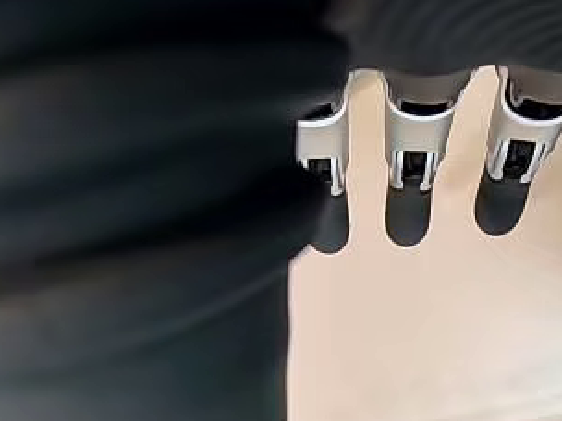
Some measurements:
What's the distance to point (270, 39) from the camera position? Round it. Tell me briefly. From where the picture was taken, point (270, 39) is about 6 cm away.
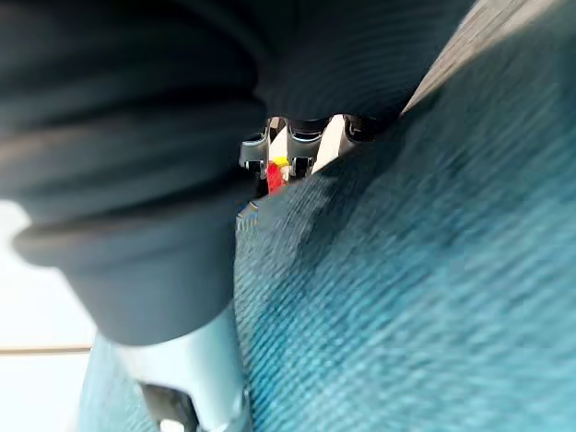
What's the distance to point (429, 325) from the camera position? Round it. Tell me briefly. From where the picture was taken, point (429, 325) is about 7 cm away.
